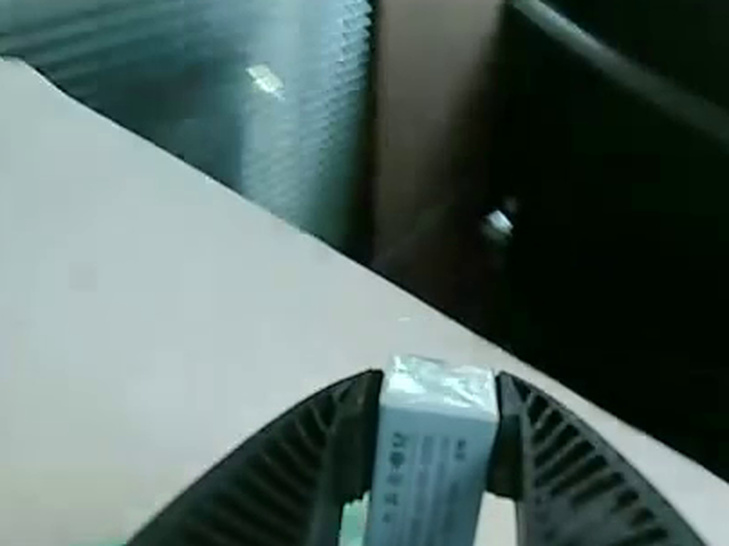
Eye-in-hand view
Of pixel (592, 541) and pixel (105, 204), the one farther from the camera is pixel (105, 204).
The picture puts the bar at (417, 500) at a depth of 5.0 inches.
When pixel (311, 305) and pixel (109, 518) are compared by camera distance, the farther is pixel (311, 305).
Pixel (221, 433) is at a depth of 19.0 inches.
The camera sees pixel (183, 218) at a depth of 24.4 inches.
